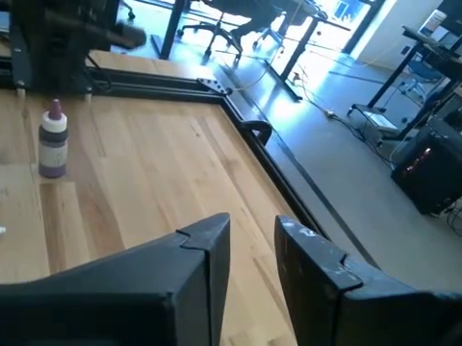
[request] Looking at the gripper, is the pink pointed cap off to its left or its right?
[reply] left
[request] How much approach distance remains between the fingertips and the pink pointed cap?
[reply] 28.0 centimetres
